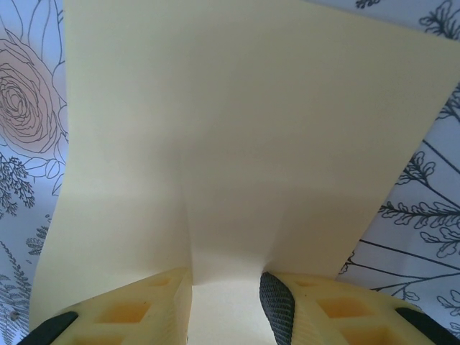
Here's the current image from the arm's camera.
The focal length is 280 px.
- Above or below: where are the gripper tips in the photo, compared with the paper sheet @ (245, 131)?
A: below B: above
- A: below
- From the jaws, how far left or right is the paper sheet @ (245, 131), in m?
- right 0.002 meters
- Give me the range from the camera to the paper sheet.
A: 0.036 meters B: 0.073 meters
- B: 0.073 meters
